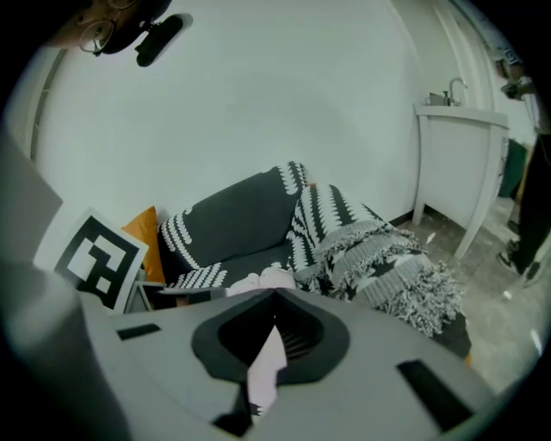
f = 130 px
**I'm trying to tell which is farther from the camera, the fringed throw at (378,259) or the seat at (215,268).**
The seat is farther.

**am i right that pixel (275,114) is further from camera than pixel (219,174)
Answer yes or no.**
no

**How far apart are the seat at (215,268) and pixel (294,261) in real space, point to point? Roughly is fine.**
My estimate is 39 centimetres.

**How far is the fringed throw at (378,259) to pixel (219,174)? Roughly is fine.**
About 57 centimetres, straight-line.

**Estimate how far from the lens pixel (383,146) is. Roughly is fine.**
Approximately 48 centimetres.

**Where along the depth axis is pixel (294,261), counting from the camera? Roughly is fine.**
The depth is 41 centimetres.

